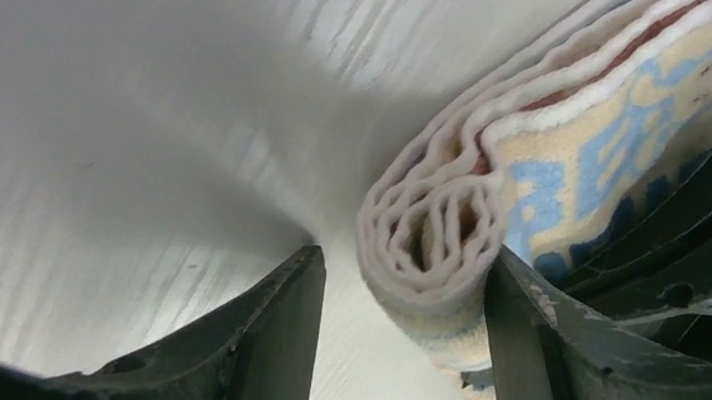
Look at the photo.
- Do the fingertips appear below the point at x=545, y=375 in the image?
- No.
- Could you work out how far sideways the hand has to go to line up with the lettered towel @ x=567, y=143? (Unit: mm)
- Probably 50 millimeters to the right.
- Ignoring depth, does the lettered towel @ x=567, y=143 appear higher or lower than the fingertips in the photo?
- The lettered towel @ x=567, y=143 is higher in the photo.
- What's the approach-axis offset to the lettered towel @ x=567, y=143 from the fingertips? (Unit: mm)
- 32 millimeters in the pointing direction.
